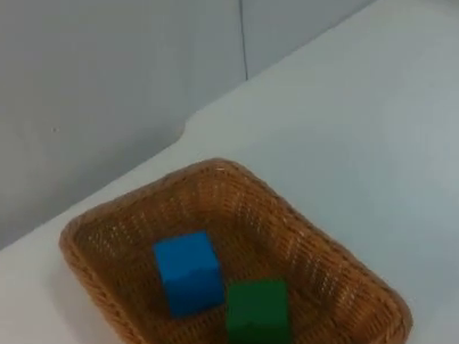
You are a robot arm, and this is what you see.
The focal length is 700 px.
Question: Reading the picture upward from its lower edge, which comes last, the blue cube located at 188,263 or the green cube located at 259,328?
Answer: The blue cube

Question: Suppose the green cube located at 259,328 is rotated so it points at the blue cube located at 188,263. Does it then point left or right in the camera's view?
Answer: Left

Question: With a gradient filter shading the lower part of the frame, which of the blue cube located at 188,263 or the green cube located at 259,328 receives heavier shading?
Answer: The green cube

Question: To move the view from the blue cube located at 188,263 over to the green cube located at 259,328, should the frame pan left or right?
Answer: Right

